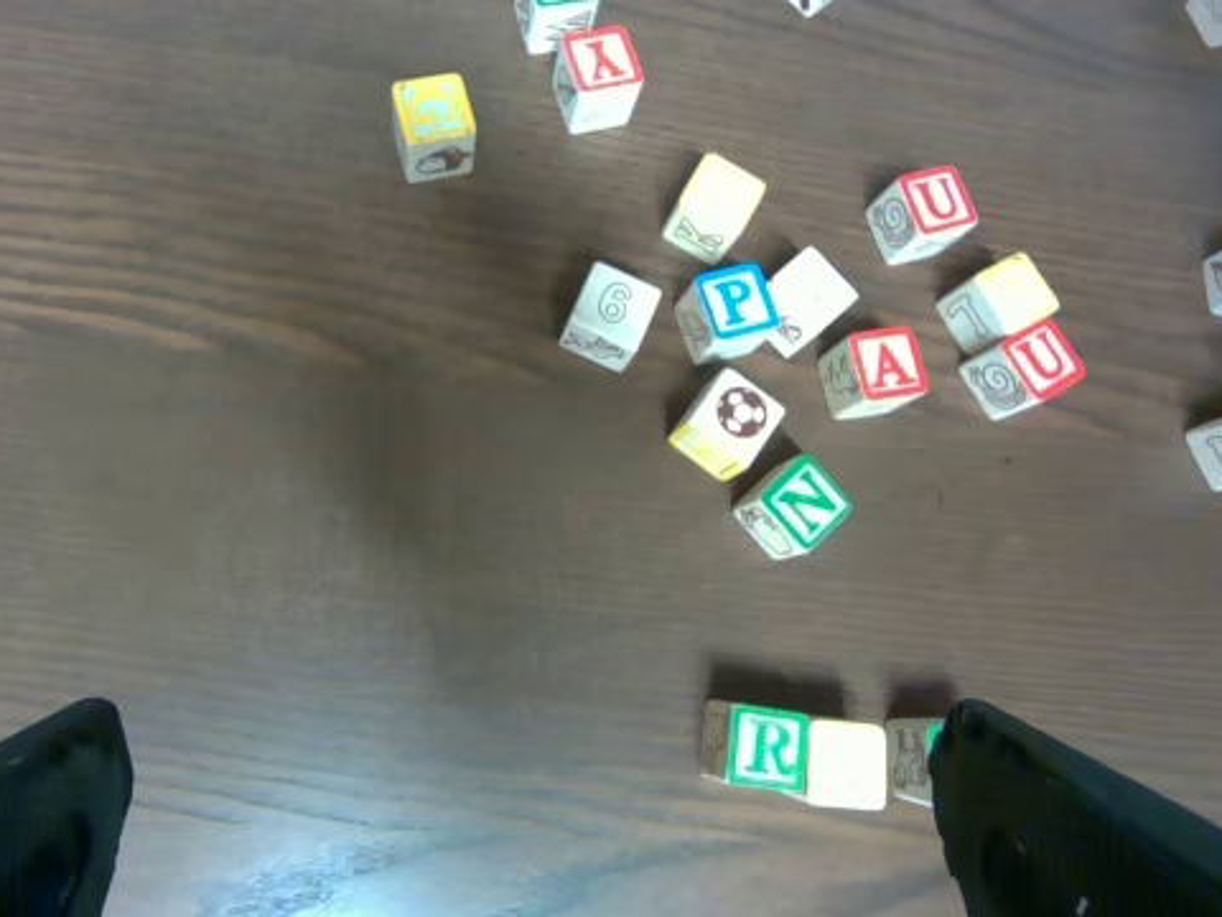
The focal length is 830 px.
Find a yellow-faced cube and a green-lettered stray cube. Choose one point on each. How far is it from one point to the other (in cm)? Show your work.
Yellow-faced cube: pixel (434, 123), depth ≈ 34.0 cm
Green-lettered stray cube: pixel (798, 505), depth ≈ 32.2 cm
Offset in the image plane ≈ 21.2 cm
Depth offset = 34.0 - 32.2 = 1.8 cm
Distance = √(offset in the image plane² + depth offset²) = √(21.2² + 1.8²) = 21.3 cm
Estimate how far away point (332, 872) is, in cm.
30.0
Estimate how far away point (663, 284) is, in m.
0.370
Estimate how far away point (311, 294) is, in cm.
34.9
